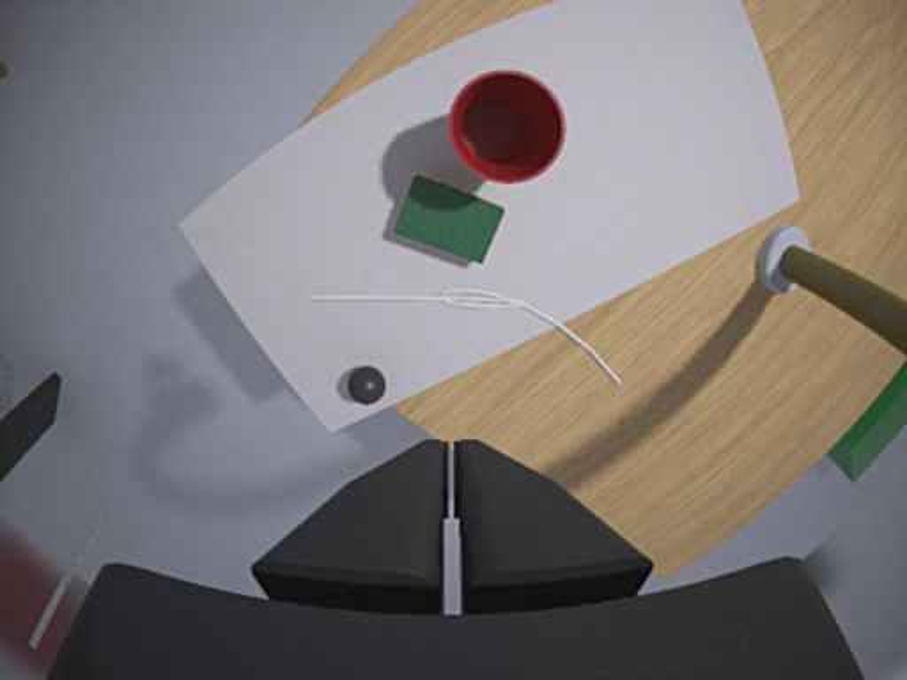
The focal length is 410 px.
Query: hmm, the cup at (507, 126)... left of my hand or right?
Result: Right.
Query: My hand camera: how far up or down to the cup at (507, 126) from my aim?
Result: 9 centimeters up.
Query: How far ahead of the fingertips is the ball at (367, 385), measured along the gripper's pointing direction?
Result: 28 centimeters.
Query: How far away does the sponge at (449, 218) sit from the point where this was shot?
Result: 36 centimeters.
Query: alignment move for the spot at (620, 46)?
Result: 17 centimeters to the right; 18 centimeters up.
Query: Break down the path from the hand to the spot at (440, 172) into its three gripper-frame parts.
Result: 1 centimeter to the left; 4 centimeters up; 33 centimeters forward.
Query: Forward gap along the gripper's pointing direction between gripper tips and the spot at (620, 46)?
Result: 33 centimeters.
